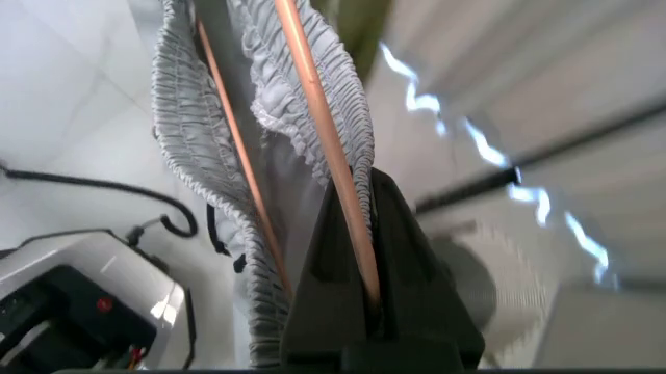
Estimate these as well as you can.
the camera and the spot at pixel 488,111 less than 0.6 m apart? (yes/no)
no
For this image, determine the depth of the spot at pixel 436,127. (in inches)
The spot at pixel 436,127 sits about 57.0 in away.
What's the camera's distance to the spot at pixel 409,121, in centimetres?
Roughly 142.5 cm from the viewpoint.
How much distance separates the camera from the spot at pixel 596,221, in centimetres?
Maybe 140.3 cm.
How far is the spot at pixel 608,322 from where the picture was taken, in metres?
Somewhere near 1.212 m.
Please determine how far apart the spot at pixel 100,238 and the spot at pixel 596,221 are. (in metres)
roughly 1.780 m
